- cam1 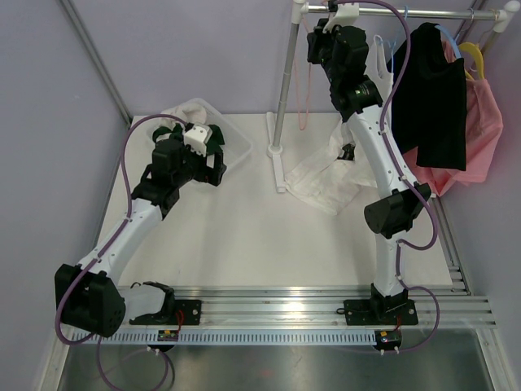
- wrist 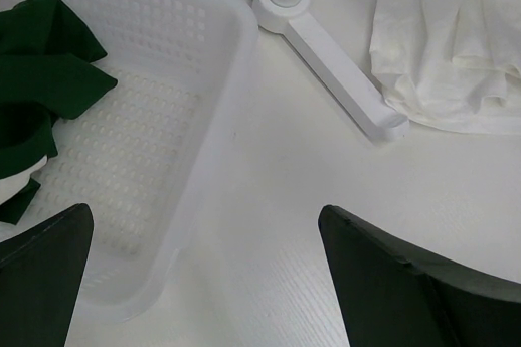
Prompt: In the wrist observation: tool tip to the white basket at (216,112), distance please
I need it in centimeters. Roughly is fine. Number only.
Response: 15

